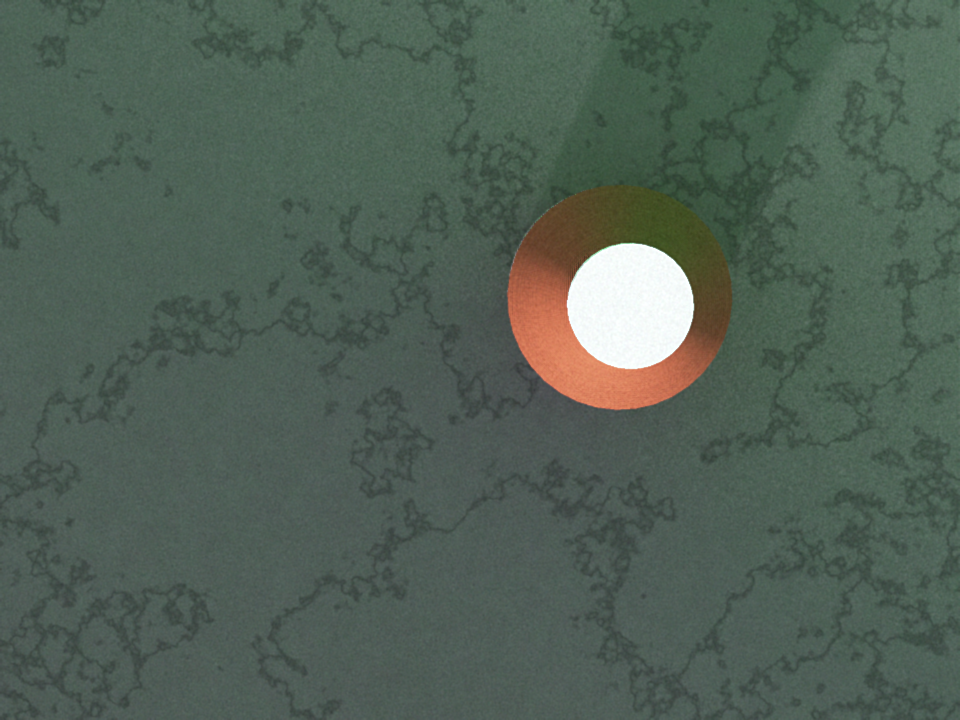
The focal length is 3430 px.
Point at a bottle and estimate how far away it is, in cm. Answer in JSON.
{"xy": [619, 296], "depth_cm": 82.3}
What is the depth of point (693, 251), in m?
0.894
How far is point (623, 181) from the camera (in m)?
1.053
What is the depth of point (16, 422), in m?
1.058
